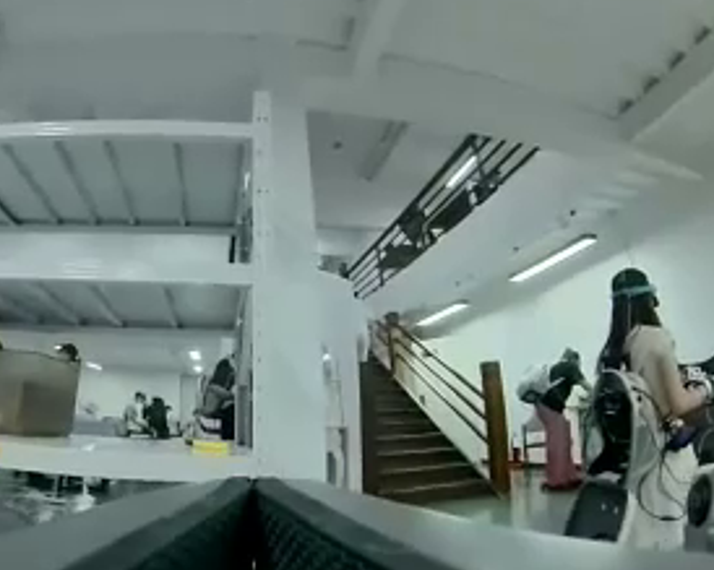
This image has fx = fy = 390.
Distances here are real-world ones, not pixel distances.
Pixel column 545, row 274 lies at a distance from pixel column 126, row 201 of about 4.61 meters.
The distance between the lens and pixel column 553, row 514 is 2.77 meters.
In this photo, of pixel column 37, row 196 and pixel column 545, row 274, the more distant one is pixel column 545, row 274.
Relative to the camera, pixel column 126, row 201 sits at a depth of 1.19 meters.
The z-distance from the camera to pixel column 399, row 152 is 4.73 meters.
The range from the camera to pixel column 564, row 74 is 2.21 meters.
